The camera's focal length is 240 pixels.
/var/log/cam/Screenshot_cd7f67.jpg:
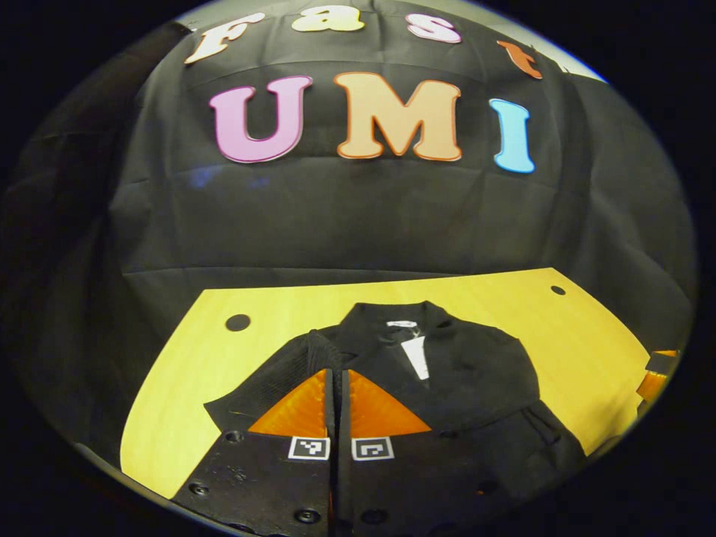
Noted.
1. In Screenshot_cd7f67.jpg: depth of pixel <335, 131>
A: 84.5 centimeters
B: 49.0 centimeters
B
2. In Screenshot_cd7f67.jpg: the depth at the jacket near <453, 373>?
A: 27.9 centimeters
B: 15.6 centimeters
A
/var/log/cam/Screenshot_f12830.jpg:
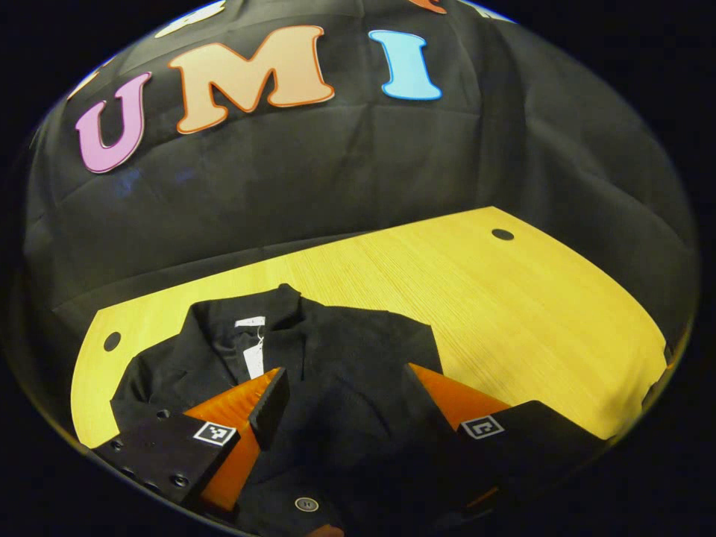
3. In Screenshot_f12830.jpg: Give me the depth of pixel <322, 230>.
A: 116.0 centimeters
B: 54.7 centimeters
B
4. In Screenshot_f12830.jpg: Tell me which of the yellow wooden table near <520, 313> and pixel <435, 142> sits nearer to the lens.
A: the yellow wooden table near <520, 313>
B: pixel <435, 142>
A
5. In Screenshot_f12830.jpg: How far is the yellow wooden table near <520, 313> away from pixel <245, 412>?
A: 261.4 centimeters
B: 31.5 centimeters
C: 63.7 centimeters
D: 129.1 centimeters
B
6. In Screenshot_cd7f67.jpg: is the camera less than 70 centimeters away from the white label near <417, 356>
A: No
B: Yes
B
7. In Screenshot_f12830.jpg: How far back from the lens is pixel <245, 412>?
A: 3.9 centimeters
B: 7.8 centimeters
B
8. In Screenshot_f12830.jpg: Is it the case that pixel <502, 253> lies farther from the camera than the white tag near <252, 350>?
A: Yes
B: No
A
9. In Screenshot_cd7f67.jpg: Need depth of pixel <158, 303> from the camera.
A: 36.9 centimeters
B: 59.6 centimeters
B
